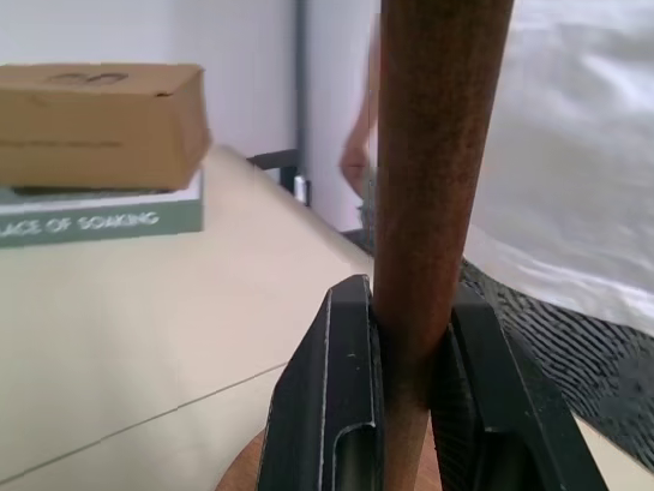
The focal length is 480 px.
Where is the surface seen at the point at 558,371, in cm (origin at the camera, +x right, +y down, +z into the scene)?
(16.3, 8.9, 32.8)

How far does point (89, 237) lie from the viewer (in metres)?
0.435

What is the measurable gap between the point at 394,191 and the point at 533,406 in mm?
33

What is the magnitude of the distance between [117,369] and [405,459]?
0.246 meters

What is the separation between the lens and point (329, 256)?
41.7 cm

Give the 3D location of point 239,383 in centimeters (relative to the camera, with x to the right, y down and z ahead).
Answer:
(-5.1, 8.2, 27.6)

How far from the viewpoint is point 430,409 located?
0.080 m

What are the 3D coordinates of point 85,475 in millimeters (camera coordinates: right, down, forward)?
(-115, 110, 220)

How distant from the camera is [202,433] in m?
0.242

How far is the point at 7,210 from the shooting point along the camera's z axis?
40.6 centimetres

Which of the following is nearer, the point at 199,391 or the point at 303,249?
the point at 199,391

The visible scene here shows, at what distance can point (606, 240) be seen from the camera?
0.276 meters

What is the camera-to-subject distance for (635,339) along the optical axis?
0.278 metres

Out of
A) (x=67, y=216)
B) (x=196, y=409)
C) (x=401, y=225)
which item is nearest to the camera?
(x=401, y=225)

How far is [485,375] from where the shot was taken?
62mm

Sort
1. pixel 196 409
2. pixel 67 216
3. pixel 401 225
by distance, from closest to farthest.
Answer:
1. pixel 401 225
2. pixel 196 409
3. pixel 67 216

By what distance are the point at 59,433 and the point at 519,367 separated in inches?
10.07

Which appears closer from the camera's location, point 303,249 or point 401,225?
point 401,225

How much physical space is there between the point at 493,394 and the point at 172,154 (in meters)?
0.418

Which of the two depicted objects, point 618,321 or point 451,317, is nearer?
point 451,317

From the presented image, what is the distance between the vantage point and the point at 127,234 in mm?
442

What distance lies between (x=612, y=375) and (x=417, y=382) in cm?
28.7
